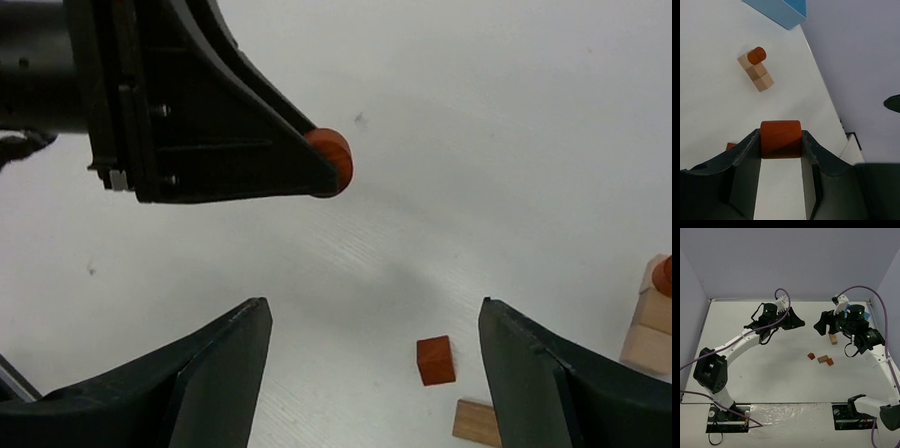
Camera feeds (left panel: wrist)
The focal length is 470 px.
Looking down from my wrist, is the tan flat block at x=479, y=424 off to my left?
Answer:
No
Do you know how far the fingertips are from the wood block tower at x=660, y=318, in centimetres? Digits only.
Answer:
31
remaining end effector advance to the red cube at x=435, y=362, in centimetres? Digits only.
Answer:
10
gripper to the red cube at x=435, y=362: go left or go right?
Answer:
right
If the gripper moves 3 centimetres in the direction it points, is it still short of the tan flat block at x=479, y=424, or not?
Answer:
Yes
